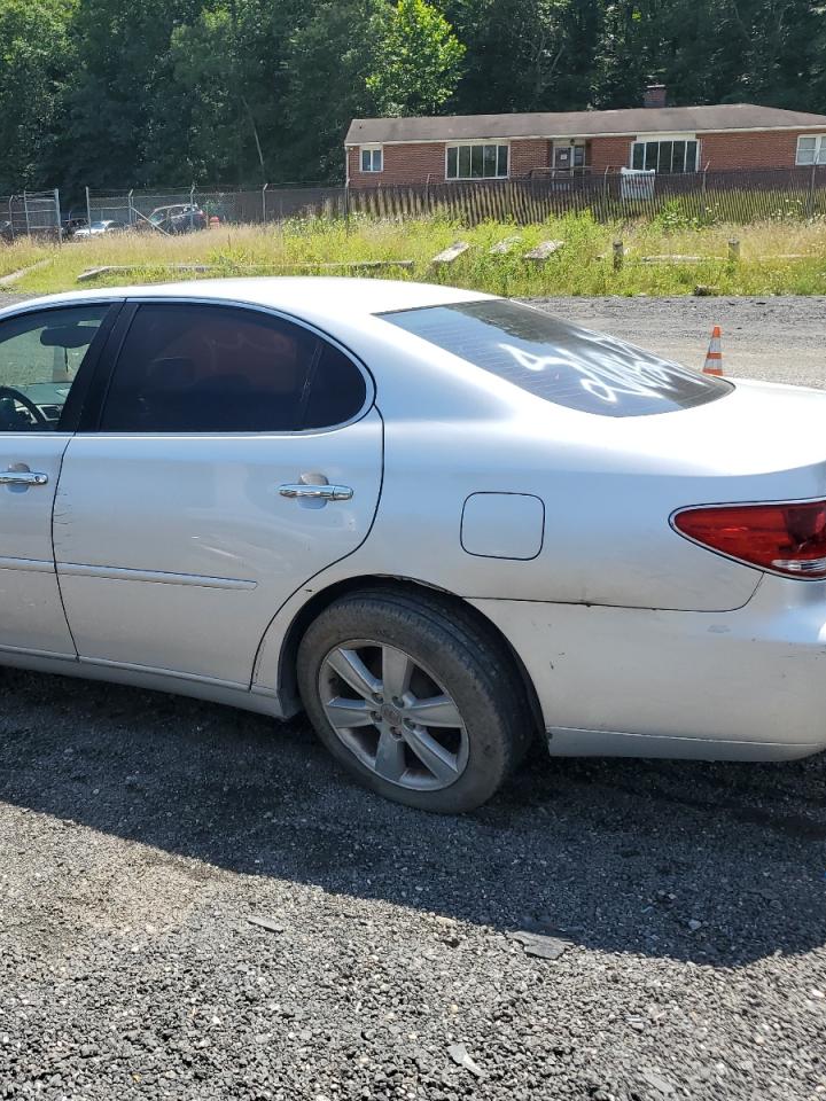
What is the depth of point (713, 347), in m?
9.66
